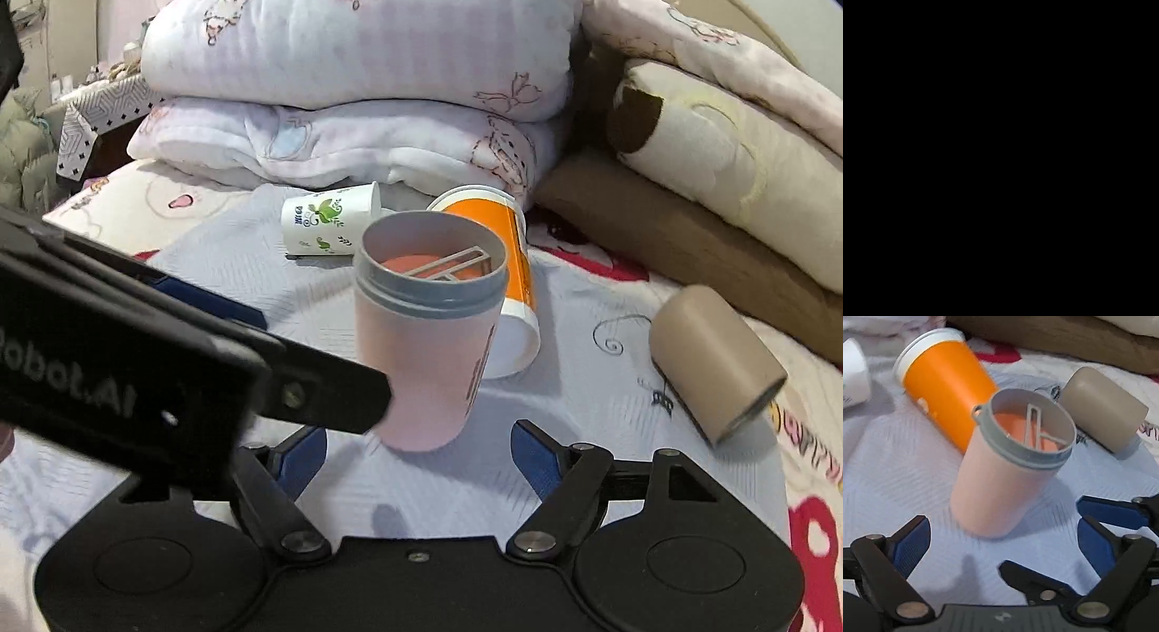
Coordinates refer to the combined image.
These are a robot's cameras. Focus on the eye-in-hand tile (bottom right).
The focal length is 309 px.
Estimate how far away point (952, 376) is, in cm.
28.8
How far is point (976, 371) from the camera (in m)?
0.296
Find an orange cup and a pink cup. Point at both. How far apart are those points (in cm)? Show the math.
Orange cup: pixel (948, 389), depth ≈ 28.6 cm
Pink cup: pixel (1001, 479), depth ≈ 19.4 cm
Gap in the image plane ≈ 9.2 cm
Depth gap = 28.6 - 19.4 = 9.2 cm
Distance = sqrt(gap in the image plane^2 + depth gap^2) = sqrt(9.2^2 + 9.2^2) = 13.0 cm
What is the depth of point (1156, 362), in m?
0.661
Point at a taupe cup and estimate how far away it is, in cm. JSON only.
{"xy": [1104, 409], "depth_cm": 37.0}
